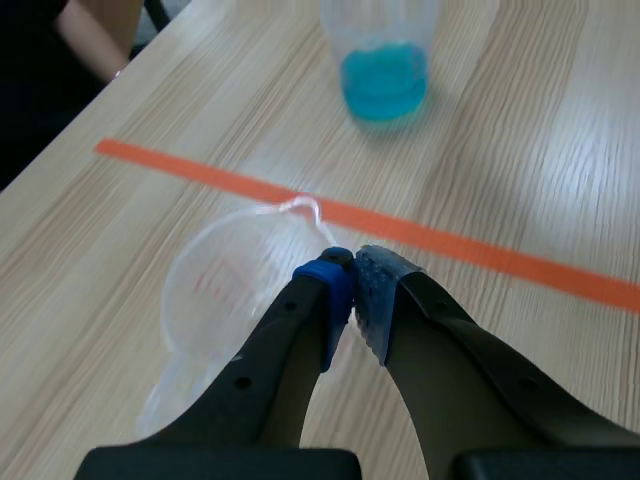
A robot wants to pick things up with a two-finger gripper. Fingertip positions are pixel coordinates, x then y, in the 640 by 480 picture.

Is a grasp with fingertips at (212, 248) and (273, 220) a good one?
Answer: No

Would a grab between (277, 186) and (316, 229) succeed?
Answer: No

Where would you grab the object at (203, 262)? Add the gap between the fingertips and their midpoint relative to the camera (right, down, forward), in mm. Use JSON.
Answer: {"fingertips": [[212, 225], [251, 277]], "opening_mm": 53, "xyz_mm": [-59, 1, 254]}

